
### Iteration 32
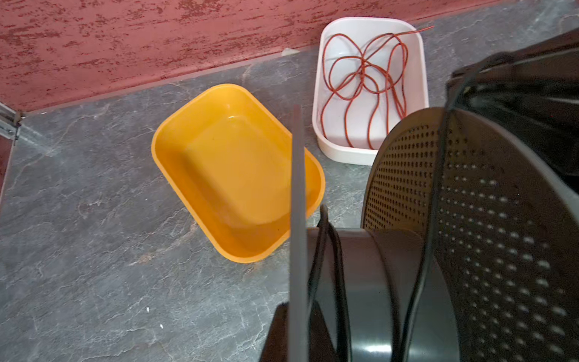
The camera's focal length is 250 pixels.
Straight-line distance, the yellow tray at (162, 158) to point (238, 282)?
19.6cm

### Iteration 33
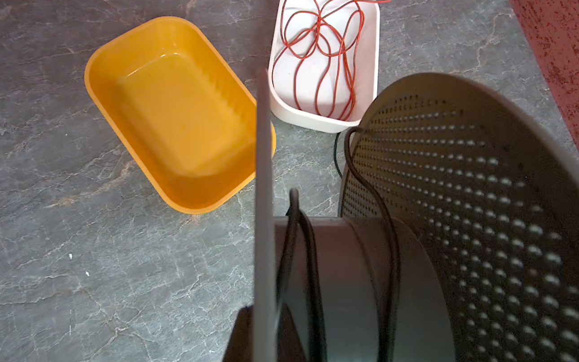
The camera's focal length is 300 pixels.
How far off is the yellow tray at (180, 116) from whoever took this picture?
42.7cm
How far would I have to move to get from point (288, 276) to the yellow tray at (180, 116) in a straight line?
37.8cm
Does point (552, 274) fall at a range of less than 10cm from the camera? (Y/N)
Y
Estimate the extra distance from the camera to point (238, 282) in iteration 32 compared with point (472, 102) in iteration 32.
22.7cm

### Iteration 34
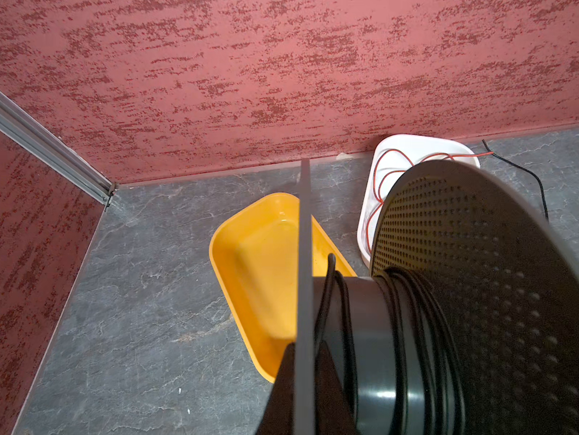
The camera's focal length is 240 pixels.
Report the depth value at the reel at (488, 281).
8.0cm
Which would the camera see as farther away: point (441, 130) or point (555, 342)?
Point (441, 130)
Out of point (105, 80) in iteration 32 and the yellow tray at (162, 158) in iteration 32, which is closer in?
The yellow tray at (162, 158) in iteration 32
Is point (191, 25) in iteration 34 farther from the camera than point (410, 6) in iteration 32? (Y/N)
N

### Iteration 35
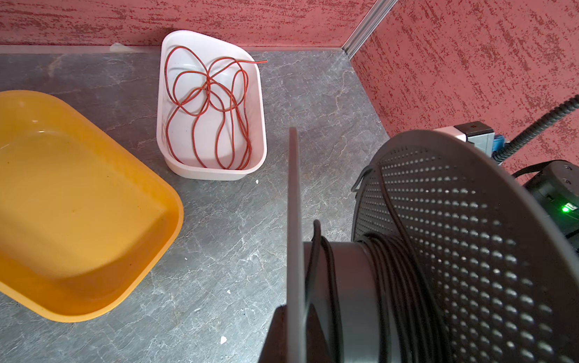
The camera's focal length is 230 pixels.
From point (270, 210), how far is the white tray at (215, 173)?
13.3cm
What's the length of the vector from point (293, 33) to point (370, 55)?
27.9cm
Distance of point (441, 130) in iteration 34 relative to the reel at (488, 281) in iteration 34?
50.6cm
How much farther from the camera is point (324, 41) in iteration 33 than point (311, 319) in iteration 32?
43.6cm
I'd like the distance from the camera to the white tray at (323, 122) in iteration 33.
42.6cm
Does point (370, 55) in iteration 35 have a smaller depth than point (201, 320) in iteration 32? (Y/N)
N
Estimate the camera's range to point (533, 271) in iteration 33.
7.8cm
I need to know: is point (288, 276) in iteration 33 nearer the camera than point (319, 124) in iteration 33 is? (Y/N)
Y
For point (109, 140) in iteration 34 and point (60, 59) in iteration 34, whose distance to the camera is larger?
Point (109, 140) in iteration 34
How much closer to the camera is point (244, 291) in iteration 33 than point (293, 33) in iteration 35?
19.8cm
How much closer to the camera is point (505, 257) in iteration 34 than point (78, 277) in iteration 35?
22.1cm
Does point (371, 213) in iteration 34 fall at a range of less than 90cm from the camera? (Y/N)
Y
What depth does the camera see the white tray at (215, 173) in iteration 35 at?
35.3cm
